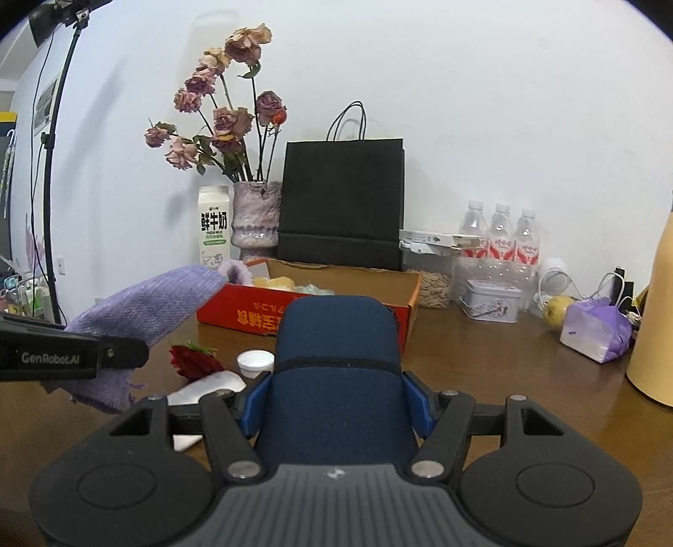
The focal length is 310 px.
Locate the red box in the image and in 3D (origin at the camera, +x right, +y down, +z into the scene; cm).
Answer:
(236,309), at (-14.6, 0.9, 43.2)

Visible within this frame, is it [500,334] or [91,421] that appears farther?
[500,334]

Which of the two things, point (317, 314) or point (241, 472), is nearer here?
point (241, 472)

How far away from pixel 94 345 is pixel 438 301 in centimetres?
56.8

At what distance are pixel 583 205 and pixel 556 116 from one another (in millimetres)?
220

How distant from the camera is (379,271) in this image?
0.580m

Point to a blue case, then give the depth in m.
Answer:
(337,379), 0.124 m

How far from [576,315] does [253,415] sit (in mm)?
509

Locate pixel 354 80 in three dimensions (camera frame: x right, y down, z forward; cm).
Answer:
(3.9, -52.9, 60.5)

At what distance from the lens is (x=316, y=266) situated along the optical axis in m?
0.618

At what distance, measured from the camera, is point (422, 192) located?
64.3cm

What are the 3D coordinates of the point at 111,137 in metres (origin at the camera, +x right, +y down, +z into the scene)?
(-0.871, -0.639, 0.838)

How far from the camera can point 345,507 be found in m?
0.046

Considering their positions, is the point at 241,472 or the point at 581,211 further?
the point at 581,211

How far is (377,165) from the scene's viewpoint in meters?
0.544

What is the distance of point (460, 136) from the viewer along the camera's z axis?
0.582m

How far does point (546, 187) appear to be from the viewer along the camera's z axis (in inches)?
21.72

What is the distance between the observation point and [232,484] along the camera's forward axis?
0.165 ft

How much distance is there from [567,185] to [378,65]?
52.1cm
